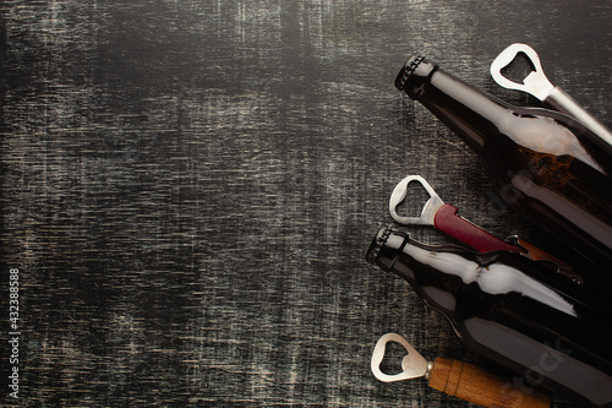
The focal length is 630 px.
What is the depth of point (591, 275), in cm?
49.7
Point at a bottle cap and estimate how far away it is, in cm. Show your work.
Position in the image: (378, 244)
Endpoints: (367, 261), (388, 226)
Apparent size = √((388 - 367)² + (261 - 226)²) = 41 px
Physical size ≈ 3.0 cm
Distance from the camera = focal length × physical size / apparent size = 630 × 3.0 / 41 = 46.1 cm
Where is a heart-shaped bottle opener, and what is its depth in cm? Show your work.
Position in the image: (408, 363)
Endpoints: (375, 351), (427, 370)
Apparent size = √((427 - 375)² + (370 - 351)²) = 55 px
Physical size ≈ 4.5 cm
Distance from the camera = focal length × physical size / apparent size = 630 × 4.5 / 55 = 51.5 cm
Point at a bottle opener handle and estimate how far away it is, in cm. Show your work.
Position in the image: (469, 232)
Endpoints: (435, 216), (519, 253)
Apparent size = √((519 - 435)² + (253 - 216)²) = 92 px
Physical size ≈ 7.2 cm
Distance from the camera = focal length × physical size / apparent size = 630 × 7.2 / 92 = 49.3 cm
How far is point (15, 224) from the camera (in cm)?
55.3
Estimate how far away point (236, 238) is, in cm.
53.6
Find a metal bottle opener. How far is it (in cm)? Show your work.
Position in the image: (465, 227)
Endpoints: (392, 195), (580, 278)
Apparent size = √((580 - 392)² + (278 - 195)²) = 206 px
Physical size ≈ 16.1 cm
Distance from the camera = focal length × physical size / apparent size = 630 × 16.1 / 206 = 49.2 cm
